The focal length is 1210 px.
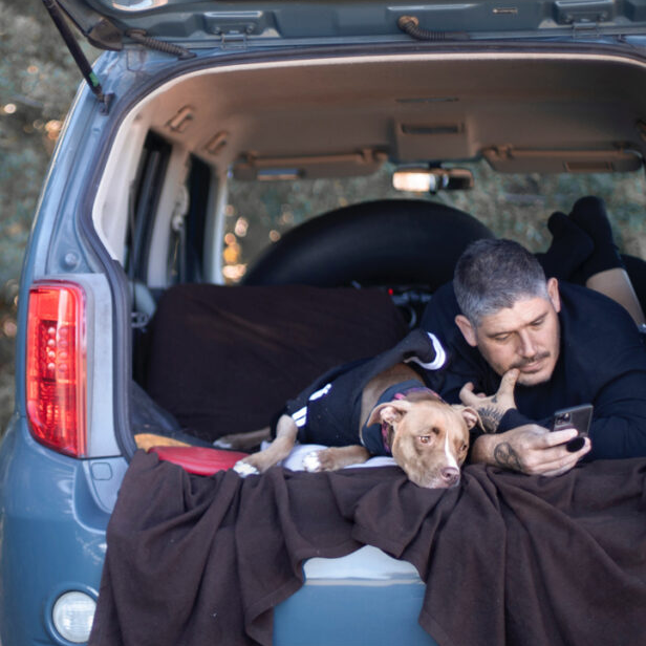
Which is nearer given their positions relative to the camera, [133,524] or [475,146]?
[133,524]

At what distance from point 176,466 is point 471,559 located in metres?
0.80

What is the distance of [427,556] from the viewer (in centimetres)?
270

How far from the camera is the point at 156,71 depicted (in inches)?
135

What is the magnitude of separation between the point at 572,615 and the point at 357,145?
2862 millimetres

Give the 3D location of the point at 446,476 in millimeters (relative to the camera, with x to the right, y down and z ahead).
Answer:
(299, 373, 2923)

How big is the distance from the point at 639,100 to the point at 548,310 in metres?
1.14

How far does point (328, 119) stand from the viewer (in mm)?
4754

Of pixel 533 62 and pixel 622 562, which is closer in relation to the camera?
pixel 622 562

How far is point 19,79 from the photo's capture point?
7.55 metres

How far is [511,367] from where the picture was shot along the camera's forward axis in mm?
3401

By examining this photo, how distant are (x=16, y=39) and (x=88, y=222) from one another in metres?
4.85

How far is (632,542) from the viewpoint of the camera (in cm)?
265

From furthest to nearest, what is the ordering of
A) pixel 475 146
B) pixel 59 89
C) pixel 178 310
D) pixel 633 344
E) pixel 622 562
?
pixel 59 89 → pixel 475 146 → pixel 178 310 → pixel 633 344 → pixel 622 562

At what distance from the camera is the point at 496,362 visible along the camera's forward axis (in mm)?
3450

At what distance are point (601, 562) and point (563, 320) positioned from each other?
97 centimetres

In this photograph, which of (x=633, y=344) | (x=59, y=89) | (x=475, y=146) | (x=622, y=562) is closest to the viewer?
(x=622, y=562)

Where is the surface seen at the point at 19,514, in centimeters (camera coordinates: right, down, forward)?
(-73, 46, 296)

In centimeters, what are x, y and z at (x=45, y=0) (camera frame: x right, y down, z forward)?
(-70, -82, 311)

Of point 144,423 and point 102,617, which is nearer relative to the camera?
point 102,617

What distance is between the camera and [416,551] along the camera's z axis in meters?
2.71

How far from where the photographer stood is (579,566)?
269 cm

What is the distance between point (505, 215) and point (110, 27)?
4.81 m
